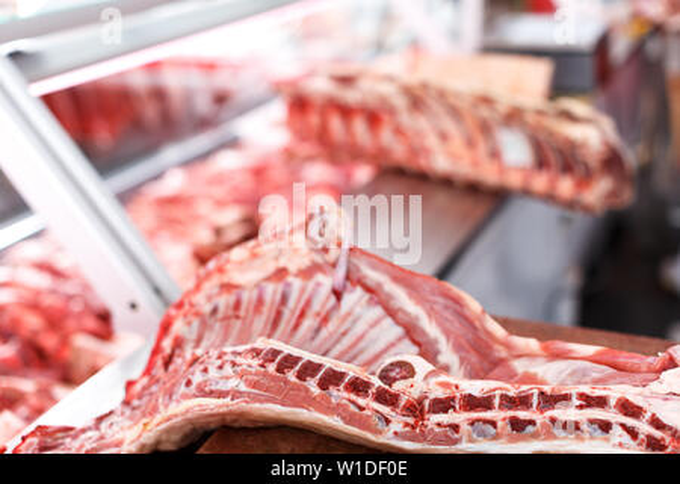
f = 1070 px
- What's the distance to the raw meat near (461, 133) from the camera position, in feet?
- 5.5 ft
- How far is the rack of pork ribs near (375, 369) from where the picture was taken, in feet?
- 2.9 ft
- Taking depth into account, what's the distance between the raw meat near (461, 133) and the rack of pork ribs near (375, 369), in feet?
- 2.7 ft
